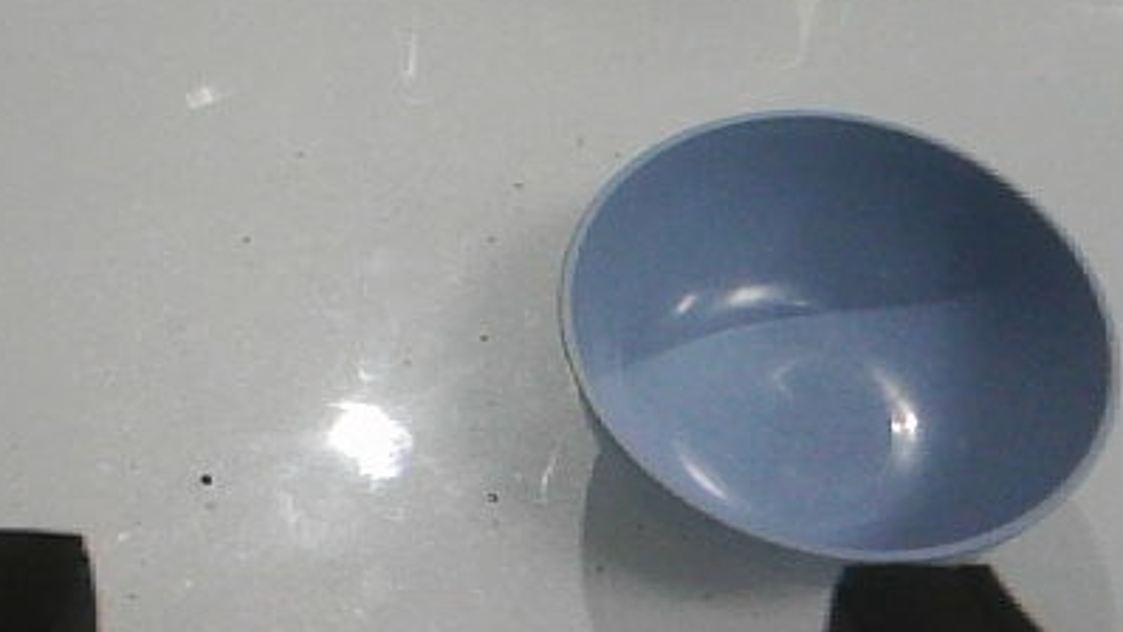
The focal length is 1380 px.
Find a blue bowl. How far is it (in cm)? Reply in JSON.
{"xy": [839, 337], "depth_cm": 39.6}
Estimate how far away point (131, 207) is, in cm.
43.1
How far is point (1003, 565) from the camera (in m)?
0.364
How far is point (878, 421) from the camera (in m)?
0.383
